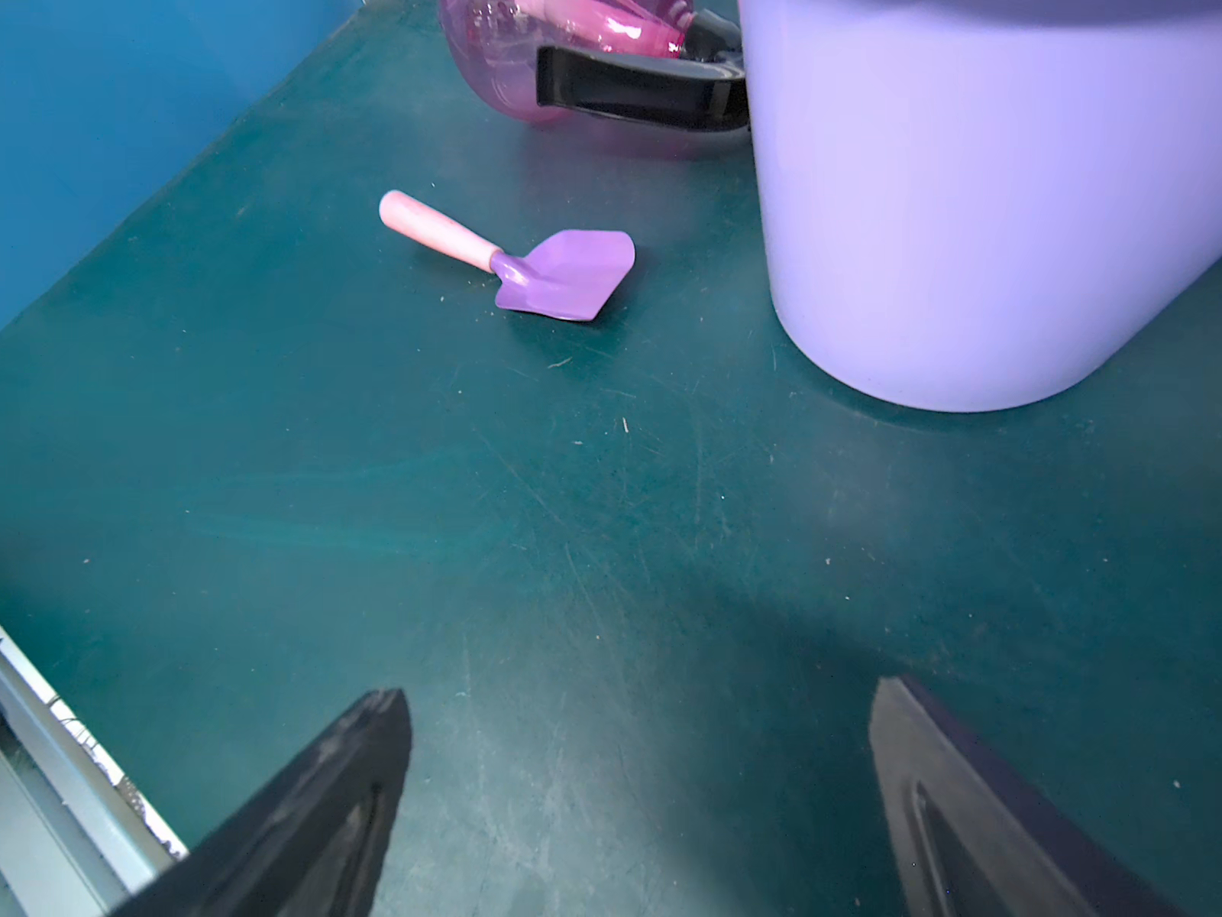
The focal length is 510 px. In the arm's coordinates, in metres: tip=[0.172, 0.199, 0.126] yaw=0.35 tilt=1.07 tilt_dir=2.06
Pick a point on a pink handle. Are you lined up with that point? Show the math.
Pink handle: at (440, 231)
Where the gripper would land if lowered vertically: (703, 773)
Offset right in the picture: about -0.148 m
Offset up in the picture: about 0.286 m
Picture right, in the arm's axes = (cos(yaw), sin(yaw)) = (cos(0.35), sin(0.35)) = (0.939, 0.343)
Picture up, in the arm's axes = (-sin(yaw), cos(yaw)) = (-0.343, 0.939)
Move = offset right * picture right + offset up * picture up = -0.148 * (0.939, 0.343) + 0.286 * (-0.343, 0.939) = (-0.237, 0.218) m
Target = tip + move = (0.172, 0.199) + (-0.237, 0.218) = (-0.065, 0.417) m
Distance to move = sqrt((-0.237)^2 + 0.218^2) = 0.322 m
Lined up (within 0.02 m)? 0.322 >= 0.02, so no
